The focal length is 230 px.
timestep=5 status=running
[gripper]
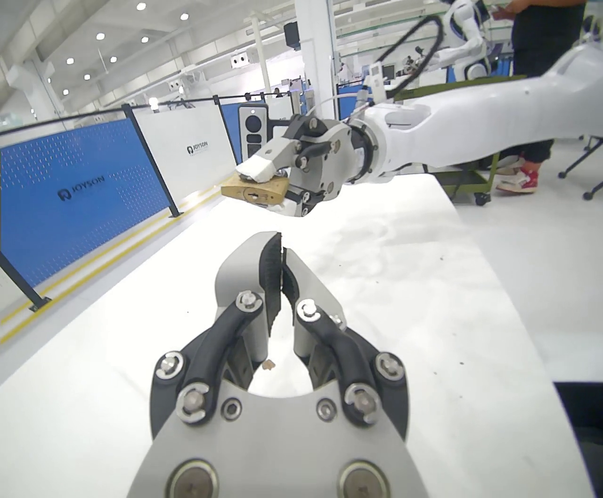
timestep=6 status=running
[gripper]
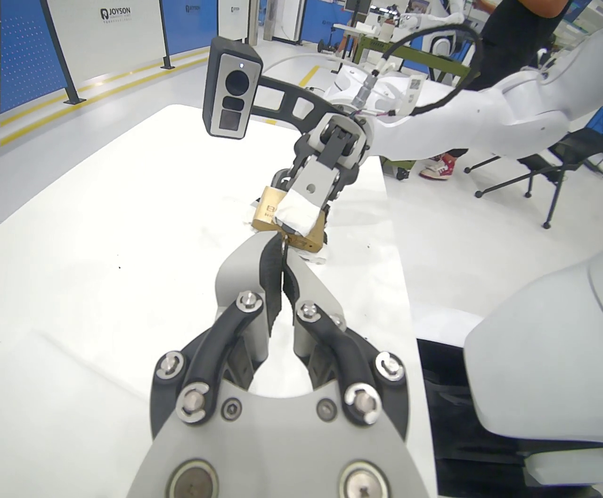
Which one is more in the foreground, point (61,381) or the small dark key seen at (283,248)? the small dark key seen at (283,248)
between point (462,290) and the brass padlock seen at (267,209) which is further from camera point (462,290)
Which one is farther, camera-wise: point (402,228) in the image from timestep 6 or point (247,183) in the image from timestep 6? point (402,228) in the image from timestep 6
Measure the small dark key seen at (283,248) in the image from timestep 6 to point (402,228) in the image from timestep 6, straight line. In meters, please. around 1.513 m
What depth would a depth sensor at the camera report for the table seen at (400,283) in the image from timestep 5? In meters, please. around 0.282 m
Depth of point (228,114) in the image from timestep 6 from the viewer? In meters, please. around 0.182 m
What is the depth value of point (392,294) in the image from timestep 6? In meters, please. around 0.318 m
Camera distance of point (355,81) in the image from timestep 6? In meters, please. around 0.240 m
